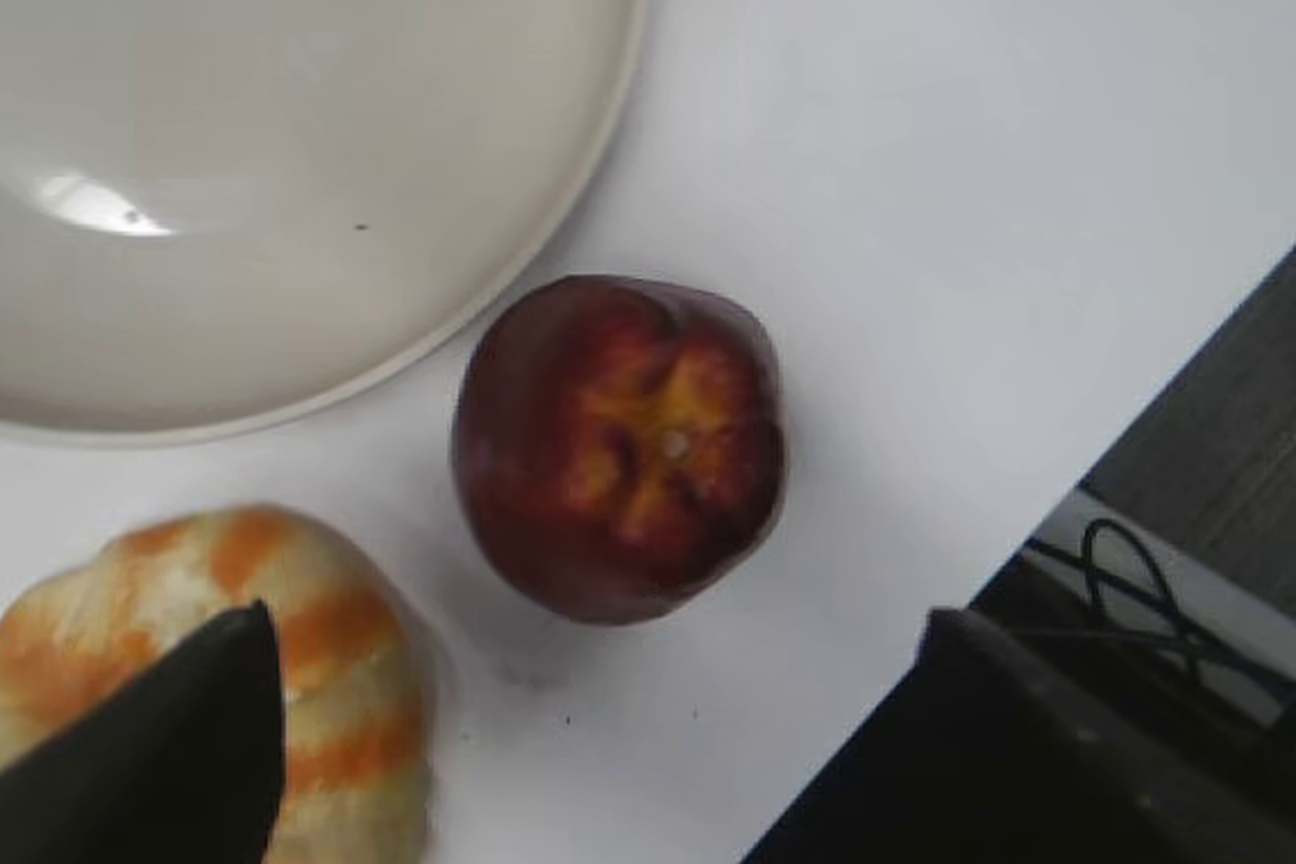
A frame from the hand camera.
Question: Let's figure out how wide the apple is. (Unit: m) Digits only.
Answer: 0.066

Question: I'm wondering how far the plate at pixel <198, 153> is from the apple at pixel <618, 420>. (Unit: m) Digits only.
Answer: 0.122

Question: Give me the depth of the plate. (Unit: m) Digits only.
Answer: 0.248

